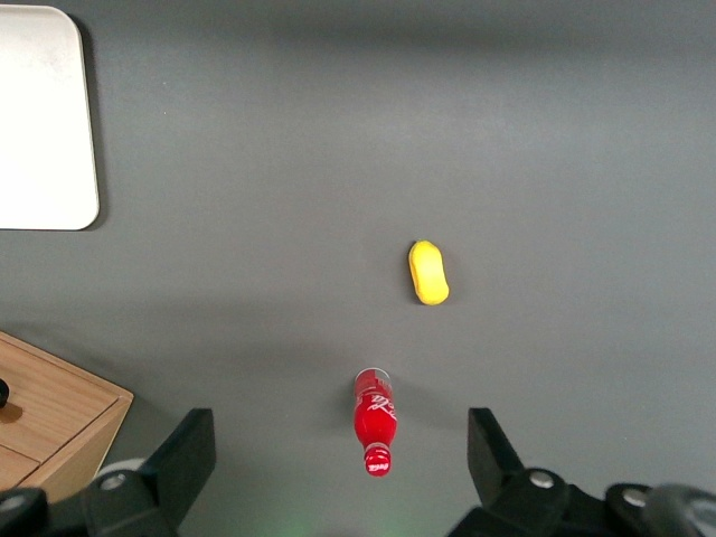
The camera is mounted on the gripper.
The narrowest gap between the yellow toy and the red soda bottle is 11.7 centimeters.
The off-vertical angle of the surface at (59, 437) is 1 degree.
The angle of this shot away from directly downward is 11 degrees.
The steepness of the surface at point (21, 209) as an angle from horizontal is 0 degrees.
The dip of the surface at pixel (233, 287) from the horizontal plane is 0 degrees.
